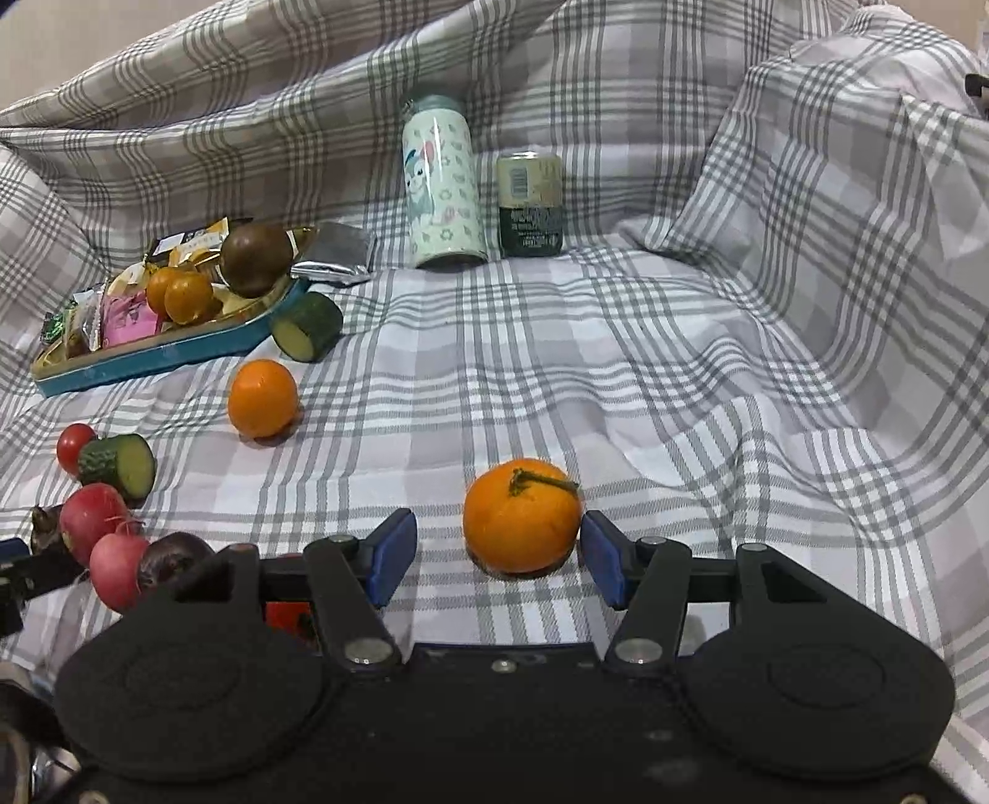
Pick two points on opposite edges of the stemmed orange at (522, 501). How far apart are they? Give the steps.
Actual span ≈ 4.3 cm
Endpoints: (522, 458), (522, 576)
Span in the image = 576 - 458 = 118 px
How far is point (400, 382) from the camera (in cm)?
25.4
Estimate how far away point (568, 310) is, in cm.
30.6
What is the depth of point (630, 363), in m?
0.26
